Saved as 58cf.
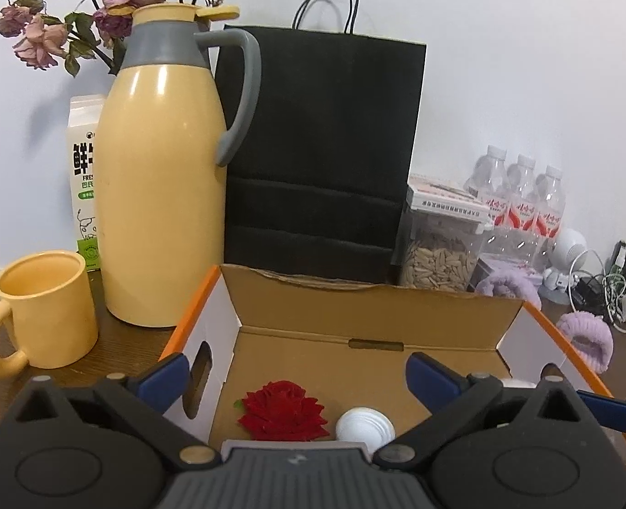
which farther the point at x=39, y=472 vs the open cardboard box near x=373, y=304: The open cardboard box near x=373, y=304.
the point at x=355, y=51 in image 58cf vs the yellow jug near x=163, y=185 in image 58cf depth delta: 3.4 in.
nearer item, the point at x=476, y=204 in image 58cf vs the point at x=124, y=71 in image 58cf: The point at x=124, y=71 in image 58cf.
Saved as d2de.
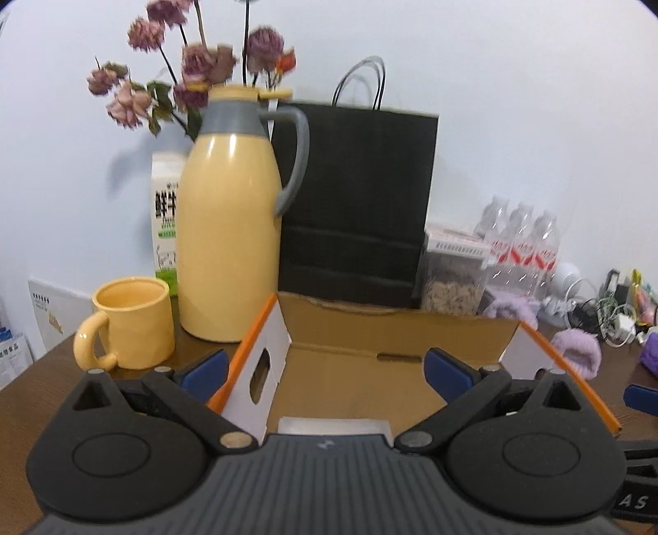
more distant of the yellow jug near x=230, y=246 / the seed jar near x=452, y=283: The seed jar.
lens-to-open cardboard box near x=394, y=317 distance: 13.8 in.
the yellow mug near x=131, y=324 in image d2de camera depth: 10.3 in.
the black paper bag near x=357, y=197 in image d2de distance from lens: 17.6 in.
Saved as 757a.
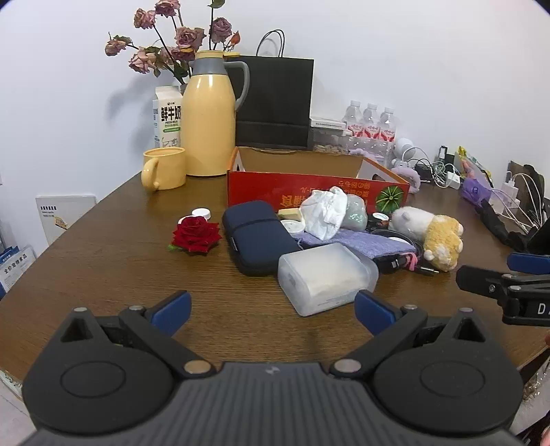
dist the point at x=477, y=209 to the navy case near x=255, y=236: 24.2 in.
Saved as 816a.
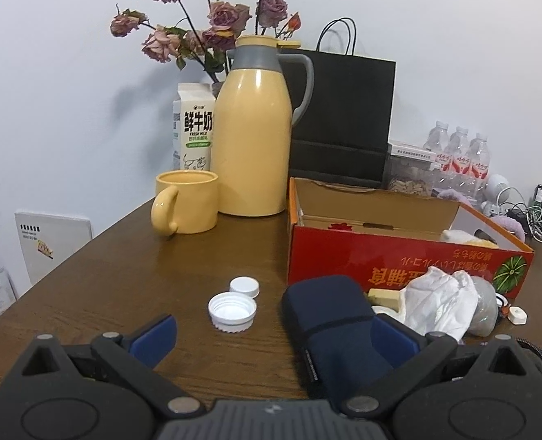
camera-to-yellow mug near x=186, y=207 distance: 16.2 in.
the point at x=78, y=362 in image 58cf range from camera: 9.4 in.
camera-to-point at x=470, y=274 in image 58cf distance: 16.6 in.
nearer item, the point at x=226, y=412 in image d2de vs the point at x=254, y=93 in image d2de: The point at x=226, y=412 in image d2de.
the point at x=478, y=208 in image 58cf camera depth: 14.1 in.
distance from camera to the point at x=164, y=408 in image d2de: 2.9 in.
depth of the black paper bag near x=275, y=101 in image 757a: 25.8 in.
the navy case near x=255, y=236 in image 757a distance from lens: 11.6 in.
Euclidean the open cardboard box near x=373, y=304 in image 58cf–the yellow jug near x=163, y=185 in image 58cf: 8.5 in.
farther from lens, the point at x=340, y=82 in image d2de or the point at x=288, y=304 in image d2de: The point at x=340, y=82 in image d2de.
